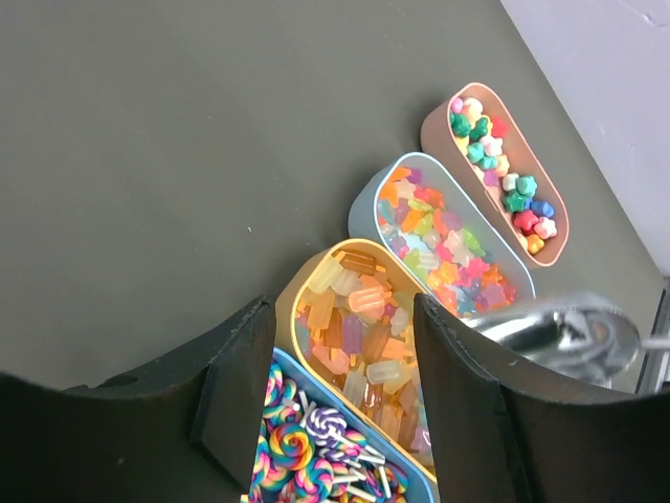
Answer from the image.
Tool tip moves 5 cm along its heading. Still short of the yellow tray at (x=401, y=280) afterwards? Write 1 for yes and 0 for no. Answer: 1
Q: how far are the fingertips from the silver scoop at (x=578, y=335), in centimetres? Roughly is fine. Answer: I estimate 16 cm.
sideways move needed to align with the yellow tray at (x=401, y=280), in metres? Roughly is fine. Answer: That's 0.04 m right.
